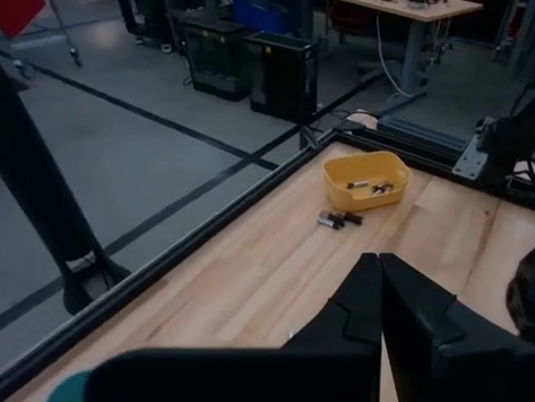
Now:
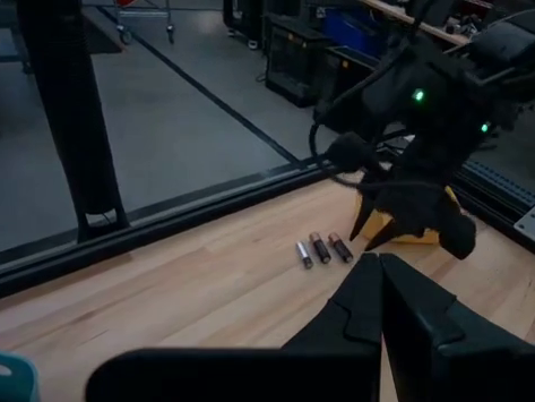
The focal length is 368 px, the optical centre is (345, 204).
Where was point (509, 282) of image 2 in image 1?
[457, 216]
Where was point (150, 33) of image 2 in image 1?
[53, 61]
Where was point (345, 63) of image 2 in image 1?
[268, 49]
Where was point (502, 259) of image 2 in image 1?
[449, 200]
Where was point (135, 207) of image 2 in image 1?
[108, 243]
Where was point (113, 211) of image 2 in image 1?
[91, 252]
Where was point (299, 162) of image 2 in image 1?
[251, 156]
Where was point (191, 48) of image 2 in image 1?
[103, 66]
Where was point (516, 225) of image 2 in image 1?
[454, 170]
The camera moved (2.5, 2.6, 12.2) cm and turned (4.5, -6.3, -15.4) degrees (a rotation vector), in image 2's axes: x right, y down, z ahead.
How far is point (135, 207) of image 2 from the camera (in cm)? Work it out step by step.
In image 1: (108, 243)
Lens distortion: small
Without the rotation = (108, 243) rotated by (-4.5, 6.3, 15.4) degrees = (155, 213)
Parallax in x = 155 - 135 = 20 px
Pixels from centre = 155 - 345 = -190 px
Depth = (focal length * move right - pixels from centre * move ahead) / parallax = (368 * 2.5 - (-190) * 12.2) / 20 = (920 - (-2318)) / 20 = 3238 / 20 = 161.9 cm
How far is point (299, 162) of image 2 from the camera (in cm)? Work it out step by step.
In image 1: (251, 156)
Lens distortion: small
Without the rotation = (251, 156) rotated by (-4.5, 6.3, 15.4) degrees = (305, 168)
Parallax in x = 305 - 299 = 6 px, too small to triangulate
Estimated depth ~ 223.9 cm
